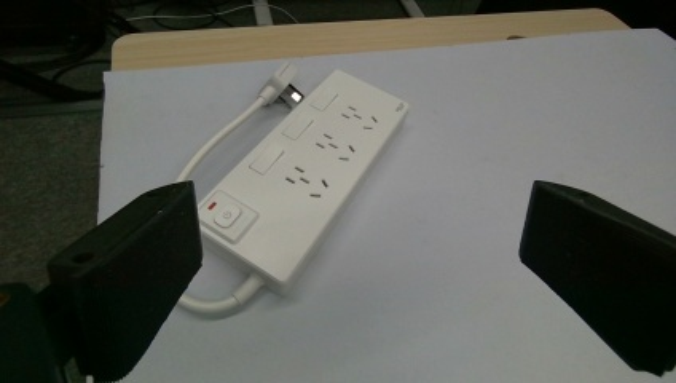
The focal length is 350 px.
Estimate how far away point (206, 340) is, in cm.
21.9
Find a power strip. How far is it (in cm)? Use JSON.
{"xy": [271, 208], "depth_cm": 25.1}
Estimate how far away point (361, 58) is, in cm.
40.3
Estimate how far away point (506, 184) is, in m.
0.327
